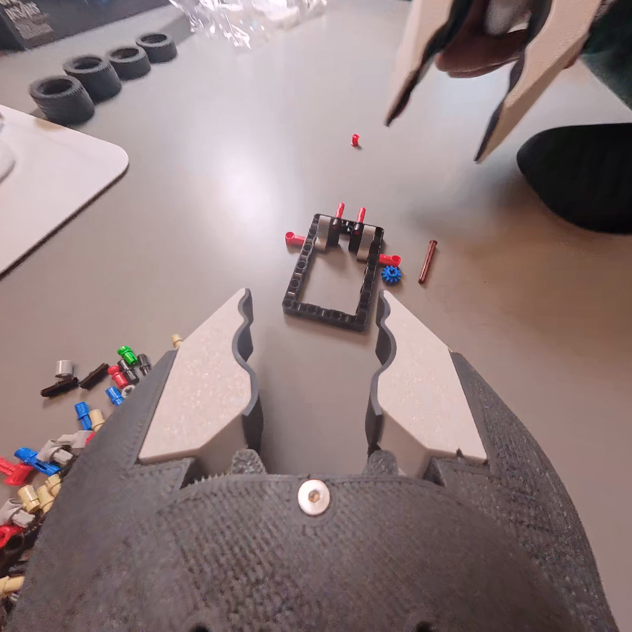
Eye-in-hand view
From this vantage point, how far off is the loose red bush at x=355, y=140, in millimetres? around 258 mm
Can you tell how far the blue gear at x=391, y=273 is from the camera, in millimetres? around 192 mm
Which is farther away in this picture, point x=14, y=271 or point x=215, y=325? point x=14, y=271
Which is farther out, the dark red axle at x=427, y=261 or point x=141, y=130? point x=141, y=130
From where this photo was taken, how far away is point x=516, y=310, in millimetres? around 187 mm
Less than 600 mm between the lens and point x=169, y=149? yes
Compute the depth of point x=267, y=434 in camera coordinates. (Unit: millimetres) around 145 mm
